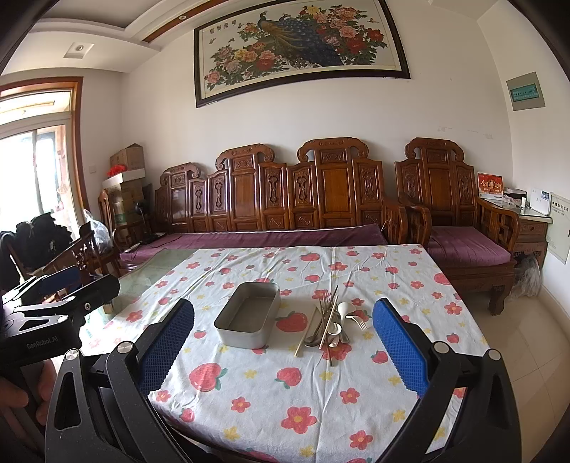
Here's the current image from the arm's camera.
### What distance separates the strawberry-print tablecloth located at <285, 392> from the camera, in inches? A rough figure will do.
It's about 13 inches away.

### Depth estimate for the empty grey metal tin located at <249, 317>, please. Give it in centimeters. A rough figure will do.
56 centimeters or so.

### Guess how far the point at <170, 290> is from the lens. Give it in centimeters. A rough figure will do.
The camera is 73 centimeters from the point at <170, 290>.

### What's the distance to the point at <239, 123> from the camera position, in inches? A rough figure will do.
Maybe 63 inches.

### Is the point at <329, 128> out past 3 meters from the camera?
no

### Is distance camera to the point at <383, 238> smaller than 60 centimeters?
no

